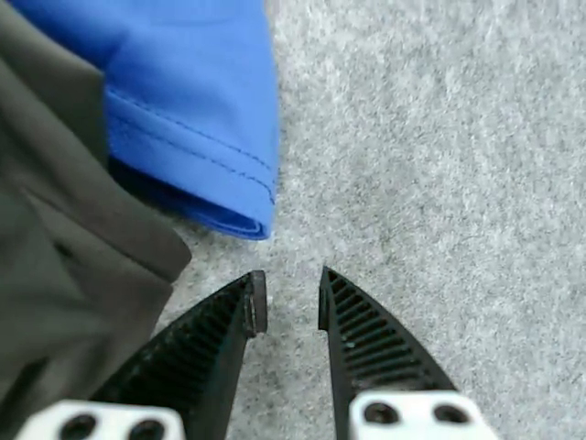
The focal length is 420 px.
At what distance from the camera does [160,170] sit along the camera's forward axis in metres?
0.112

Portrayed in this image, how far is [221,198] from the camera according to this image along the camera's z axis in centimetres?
11.5

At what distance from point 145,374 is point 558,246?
0.200 m

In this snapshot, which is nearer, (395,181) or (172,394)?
(172,394)

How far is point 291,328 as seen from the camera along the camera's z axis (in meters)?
0.156

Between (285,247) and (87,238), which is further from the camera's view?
(285,247)

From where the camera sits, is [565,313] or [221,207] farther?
[565,313]

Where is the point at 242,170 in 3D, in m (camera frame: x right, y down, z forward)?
(-0.011, -0.012, 0.116)

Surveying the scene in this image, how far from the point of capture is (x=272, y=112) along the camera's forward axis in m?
0.124

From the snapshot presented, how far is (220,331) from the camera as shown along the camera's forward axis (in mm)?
102

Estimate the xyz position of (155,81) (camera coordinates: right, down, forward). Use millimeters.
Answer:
(-32, -34, 105)

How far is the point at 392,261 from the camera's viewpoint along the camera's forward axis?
169mm

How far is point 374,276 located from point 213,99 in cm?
9.6

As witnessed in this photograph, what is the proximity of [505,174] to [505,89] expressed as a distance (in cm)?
3.6

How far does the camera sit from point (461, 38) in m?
0.167

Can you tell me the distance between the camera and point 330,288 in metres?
0.120

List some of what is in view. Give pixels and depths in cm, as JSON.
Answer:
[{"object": "olive shirt", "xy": [64, 238], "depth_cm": 10.1}]

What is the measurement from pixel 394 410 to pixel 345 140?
0.102m
